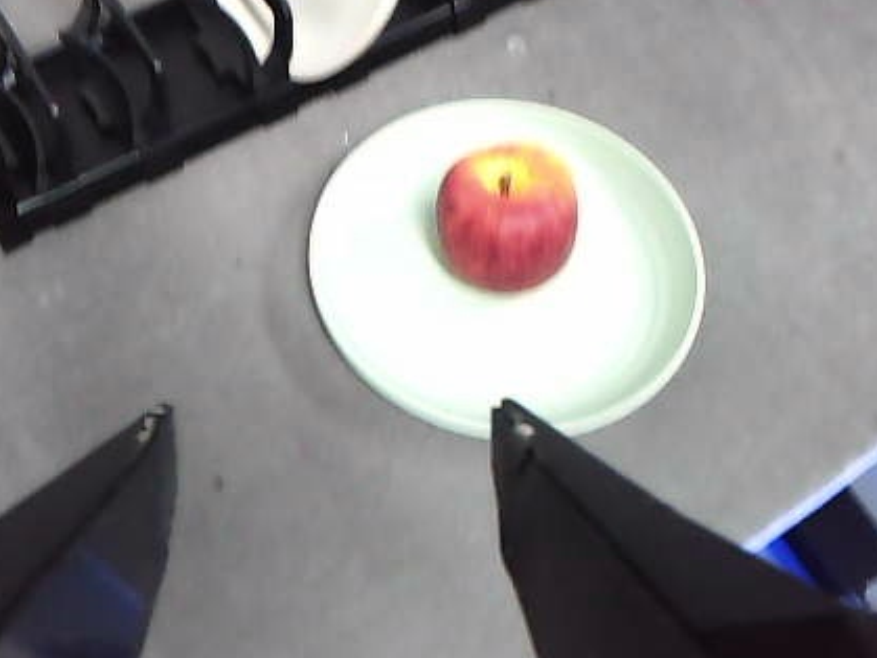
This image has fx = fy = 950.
Operator: To get the apple over to the rack seen at (53, 130), would it have to go right or left in the image? Return JSON.
Robot: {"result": "left"}
Operator: In this photo, which way must the apple travel vertically to reach the plate seen at (582, 346): up or down? Return JSON.
Robot: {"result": "down"}
Operator: Which way do you shift the gripper sideways to widen the gap between it and the plate seen at (582, 346)? Return JSON.
Robot: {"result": "left"}
Operator: So if the arm pushes the gripper 17 cm forward, do the fingertips end up past the plate seen at (582, 346) or not? Return JSON.
Robot: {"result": false}
